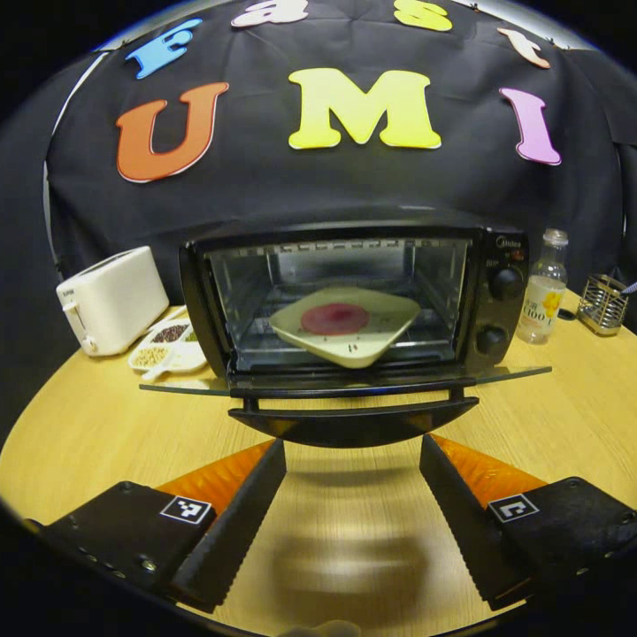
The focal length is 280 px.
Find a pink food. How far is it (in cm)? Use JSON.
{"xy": [333, 319], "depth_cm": 32.6}
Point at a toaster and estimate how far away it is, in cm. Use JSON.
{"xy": [120, 312], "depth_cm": 34.7}
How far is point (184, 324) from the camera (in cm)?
42.3
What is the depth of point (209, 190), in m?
0.486
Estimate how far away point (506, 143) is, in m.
0.488
